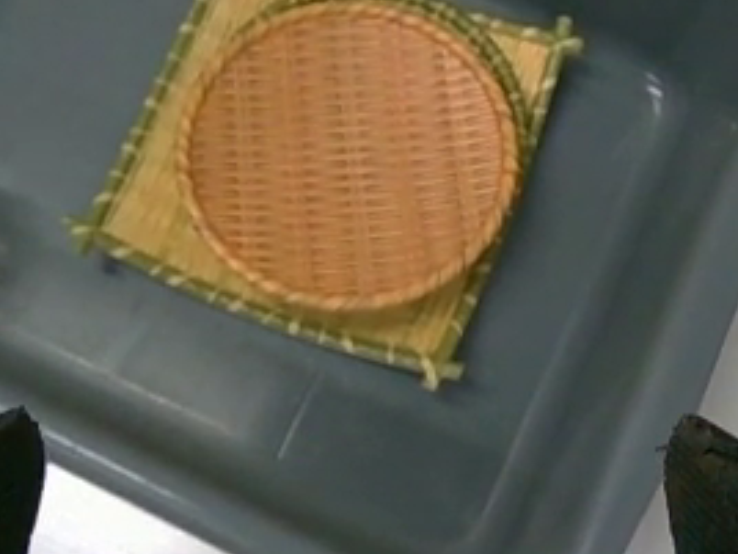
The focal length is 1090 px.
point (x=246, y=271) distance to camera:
0.539 m
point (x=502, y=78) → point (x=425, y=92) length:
0.043 m
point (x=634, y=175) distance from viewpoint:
0.599 m
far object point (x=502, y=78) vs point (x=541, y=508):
point (x=502, y=78)
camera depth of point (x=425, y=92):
0.585 m
